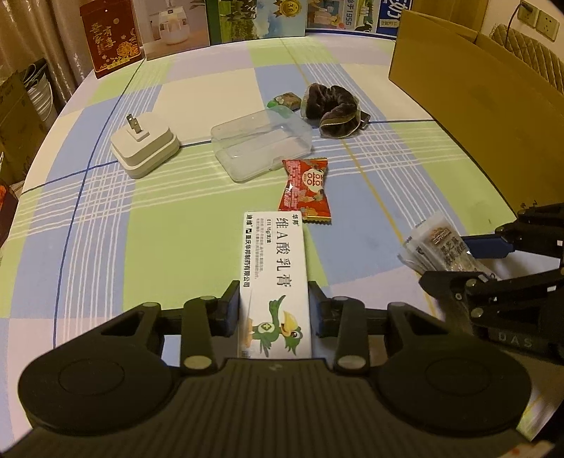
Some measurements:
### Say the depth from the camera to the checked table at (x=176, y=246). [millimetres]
195 millimetres

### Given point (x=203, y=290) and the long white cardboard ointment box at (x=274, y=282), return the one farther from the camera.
point (x=203, y=290)

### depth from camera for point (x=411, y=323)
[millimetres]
81 millimetres

